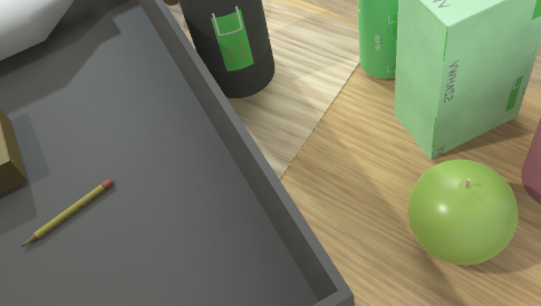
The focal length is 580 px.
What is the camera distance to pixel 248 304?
478mm

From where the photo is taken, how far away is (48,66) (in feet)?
2.219

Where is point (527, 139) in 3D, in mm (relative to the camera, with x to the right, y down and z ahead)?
(233, -13, 532)

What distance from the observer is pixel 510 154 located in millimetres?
526

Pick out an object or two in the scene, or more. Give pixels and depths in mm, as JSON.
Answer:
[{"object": "pen", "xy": [69, 211], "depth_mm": 548}, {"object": "box", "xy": [470, 40], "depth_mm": 423}]

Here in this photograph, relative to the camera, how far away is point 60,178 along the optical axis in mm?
580

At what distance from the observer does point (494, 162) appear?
523 millimetres

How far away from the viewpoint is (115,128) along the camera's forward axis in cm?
60.6

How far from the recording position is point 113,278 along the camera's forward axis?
0.509 metres

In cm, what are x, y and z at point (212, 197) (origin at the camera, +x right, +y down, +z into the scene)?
(-5.4, 4.1, 54.1)

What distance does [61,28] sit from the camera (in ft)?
2.336
